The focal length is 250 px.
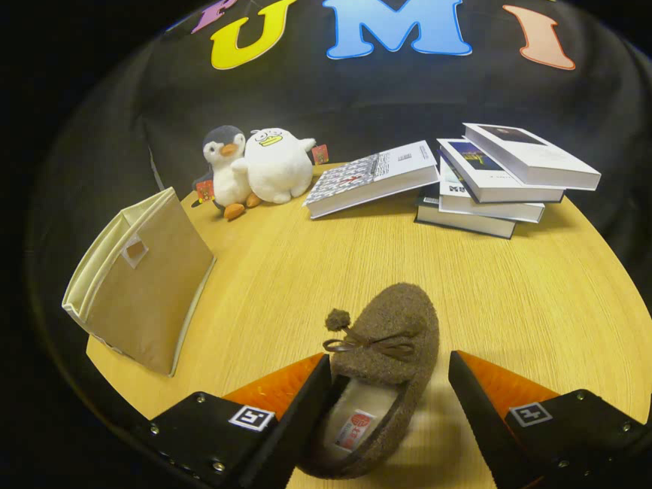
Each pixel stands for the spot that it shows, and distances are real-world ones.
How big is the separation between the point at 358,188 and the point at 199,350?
0.38 m

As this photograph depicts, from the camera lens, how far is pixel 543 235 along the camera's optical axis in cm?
26.7

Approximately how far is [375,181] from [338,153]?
0.34m

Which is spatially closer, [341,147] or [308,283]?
[308,283]

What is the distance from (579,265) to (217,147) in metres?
0.70

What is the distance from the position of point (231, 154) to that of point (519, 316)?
0.61 m

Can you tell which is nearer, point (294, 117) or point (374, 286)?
point (374, 286)

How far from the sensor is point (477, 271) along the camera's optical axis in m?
0.27

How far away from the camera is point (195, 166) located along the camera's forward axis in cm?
84.6

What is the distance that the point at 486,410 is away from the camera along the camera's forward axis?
0.06m

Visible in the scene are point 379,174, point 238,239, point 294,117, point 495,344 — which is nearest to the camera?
point 495,344

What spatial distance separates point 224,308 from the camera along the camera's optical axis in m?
0.35

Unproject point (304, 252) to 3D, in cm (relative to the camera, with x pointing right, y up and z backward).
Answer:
(-3.6, -1.4, -39.7)

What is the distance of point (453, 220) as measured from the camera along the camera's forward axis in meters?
0.33

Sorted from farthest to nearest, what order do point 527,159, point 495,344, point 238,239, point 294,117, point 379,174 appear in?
point 294,117 → point 238,239 → point 379,174 → point 527,159 → point 495,344

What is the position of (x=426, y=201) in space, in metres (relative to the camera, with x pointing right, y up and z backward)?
(0.151, 0.078, -0.354)

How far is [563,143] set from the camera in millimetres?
364

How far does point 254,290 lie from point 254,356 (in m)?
0.12

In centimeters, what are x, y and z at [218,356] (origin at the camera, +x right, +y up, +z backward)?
(-15.9, -16.7, -28.4)

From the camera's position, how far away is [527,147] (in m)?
0.28

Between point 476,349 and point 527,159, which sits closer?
point 476,349

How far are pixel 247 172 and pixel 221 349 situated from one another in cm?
40.1

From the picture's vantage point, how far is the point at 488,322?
0.702 ft
